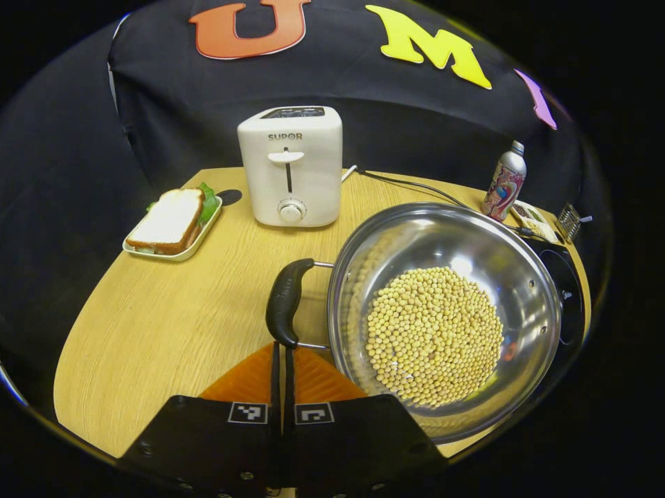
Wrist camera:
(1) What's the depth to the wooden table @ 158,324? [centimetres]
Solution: About 16.9 cm.
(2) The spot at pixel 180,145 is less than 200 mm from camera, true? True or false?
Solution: False.
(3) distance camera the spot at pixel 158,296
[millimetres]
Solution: About 194 mm.
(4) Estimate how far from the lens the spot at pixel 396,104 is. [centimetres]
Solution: About 41.5 cm.
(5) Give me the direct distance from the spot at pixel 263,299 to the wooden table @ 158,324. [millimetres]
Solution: About 124 mm.
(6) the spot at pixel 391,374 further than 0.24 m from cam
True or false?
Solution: False.
